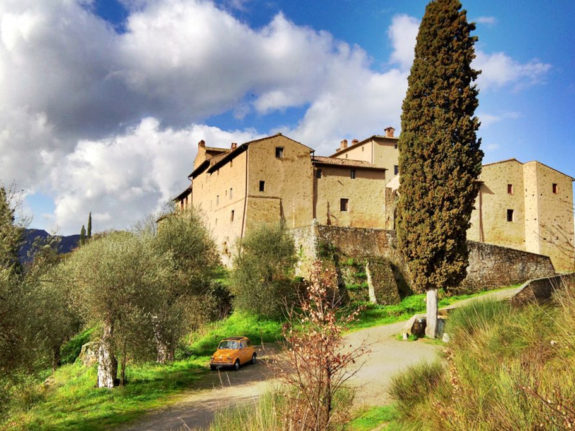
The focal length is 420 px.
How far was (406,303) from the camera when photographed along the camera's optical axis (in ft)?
84.6

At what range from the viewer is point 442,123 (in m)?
18.3

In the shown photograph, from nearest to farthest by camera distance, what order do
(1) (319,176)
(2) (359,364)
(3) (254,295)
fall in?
(2) (359,364) → (3) (254,295) → (1) (319,176)

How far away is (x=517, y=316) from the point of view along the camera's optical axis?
8940 millimetres

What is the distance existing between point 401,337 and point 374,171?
20288mm

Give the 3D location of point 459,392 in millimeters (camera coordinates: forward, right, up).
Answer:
(6267, 2539, -2624)

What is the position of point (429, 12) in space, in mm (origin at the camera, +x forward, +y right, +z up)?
(19098, 6402, 9134)

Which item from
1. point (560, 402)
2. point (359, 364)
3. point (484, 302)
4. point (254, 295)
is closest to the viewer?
point (560, 402)

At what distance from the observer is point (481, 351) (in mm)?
8051

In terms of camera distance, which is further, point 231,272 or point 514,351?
point 231,272

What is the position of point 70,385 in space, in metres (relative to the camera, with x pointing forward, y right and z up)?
(16.89, -8.70, -6.80)

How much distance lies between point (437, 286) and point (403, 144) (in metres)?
6.57

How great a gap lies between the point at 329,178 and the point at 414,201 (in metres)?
16.9

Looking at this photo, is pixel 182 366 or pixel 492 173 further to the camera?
pixel 492 173

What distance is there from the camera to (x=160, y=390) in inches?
563

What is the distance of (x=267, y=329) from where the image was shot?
74.4 ft

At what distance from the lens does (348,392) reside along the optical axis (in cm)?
753

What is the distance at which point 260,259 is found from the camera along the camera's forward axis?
2460 cm

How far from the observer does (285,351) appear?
5.66m

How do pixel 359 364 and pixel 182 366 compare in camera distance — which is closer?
pixel 359 364

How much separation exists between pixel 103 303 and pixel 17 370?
219 inches

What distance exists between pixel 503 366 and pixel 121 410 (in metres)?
11.0

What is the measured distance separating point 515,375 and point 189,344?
722 inches
